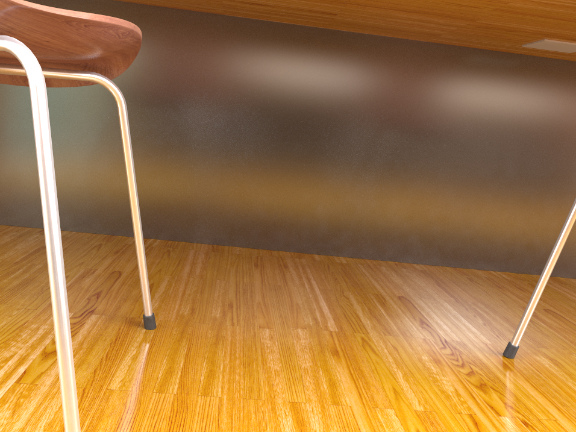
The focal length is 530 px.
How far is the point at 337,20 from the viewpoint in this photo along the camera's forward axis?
1178 millimetres

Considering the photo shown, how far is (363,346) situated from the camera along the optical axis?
823 mm

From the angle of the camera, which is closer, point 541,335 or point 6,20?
point 6,20

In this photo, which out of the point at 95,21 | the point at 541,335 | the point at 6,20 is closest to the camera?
the point at 6,20

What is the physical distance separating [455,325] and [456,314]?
70mm

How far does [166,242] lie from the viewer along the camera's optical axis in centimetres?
133

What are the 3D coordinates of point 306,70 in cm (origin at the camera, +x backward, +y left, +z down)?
(-130, -5, -35)

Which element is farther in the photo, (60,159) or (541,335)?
(60,159)

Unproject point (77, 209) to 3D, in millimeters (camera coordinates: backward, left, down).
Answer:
(-1314, 521, -16)

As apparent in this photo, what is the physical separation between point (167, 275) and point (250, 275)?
18cm

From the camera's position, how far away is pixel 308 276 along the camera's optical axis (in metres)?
1.18

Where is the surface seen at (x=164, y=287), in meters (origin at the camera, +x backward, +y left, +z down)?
(-0.99, 0.23, 0.13)

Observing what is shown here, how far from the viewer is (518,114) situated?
1364 mm

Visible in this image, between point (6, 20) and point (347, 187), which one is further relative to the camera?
point (347, 187)

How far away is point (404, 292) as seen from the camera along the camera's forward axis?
114 cm

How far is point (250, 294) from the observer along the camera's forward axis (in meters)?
1.01

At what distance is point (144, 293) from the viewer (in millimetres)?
774

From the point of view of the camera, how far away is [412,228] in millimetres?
1396

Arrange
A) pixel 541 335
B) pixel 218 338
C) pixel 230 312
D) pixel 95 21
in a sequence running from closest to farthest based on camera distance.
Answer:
pixel 95 21 < pixel 218 338 < pixel 230 312 < pixel 541 335

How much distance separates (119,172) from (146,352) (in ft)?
2.29

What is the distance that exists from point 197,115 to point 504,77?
77cm

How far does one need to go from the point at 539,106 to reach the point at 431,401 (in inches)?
38.3

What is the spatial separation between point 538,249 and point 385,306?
634mm
